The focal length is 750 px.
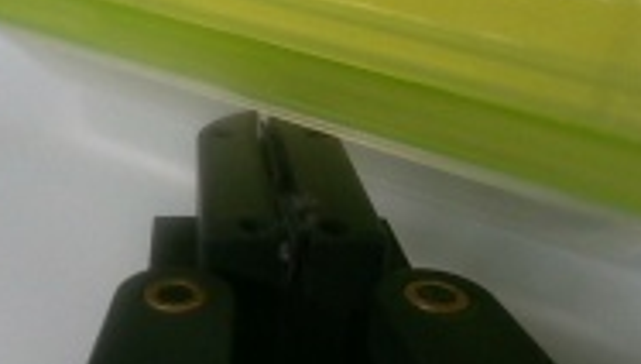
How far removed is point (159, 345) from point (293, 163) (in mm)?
32

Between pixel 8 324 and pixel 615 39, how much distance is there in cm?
12.2

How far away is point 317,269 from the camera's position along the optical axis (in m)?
0.08

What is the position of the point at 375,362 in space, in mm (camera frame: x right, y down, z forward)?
(5, 17, 75)

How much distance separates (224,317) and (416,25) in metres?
0.09

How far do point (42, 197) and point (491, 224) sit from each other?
92 millimetres

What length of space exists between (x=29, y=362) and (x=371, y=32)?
0.09 meters

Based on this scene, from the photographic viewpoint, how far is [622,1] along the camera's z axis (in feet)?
0.42

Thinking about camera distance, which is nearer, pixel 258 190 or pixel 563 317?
pixel 258 190

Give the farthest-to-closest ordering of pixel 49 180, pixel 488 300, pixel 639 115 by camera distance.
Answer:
pixel 49 180 > pixel 639 115 > pixel 488 300

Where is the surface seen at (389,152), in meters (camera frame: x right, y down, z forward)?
(0.012, -0.006, 0.146)

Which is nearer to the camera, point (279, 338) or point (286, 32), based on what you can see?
point (279, 338)

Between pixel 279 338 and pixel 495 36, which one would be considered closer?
pixel 279 338

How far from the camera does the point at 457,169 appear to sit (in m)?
0.14

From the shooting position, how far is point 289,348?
7.9 cm

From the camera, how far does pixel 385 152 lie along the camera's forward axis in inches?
5.80

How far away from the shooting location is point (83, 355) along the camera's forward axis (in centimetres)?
14.0

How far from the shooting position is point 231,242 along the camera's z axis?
0.08 meters

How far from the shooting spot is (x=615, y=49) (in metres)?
0.12

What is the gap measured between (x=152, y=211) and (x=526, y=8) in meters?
0.08

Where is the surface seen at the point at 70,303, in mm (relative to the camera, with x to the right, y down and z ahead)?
(-50, 25, 145)

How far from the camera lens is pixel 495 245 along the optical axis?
0.454ft

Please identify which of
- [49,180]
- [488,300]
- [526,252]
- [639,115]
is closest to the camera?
[488,300]
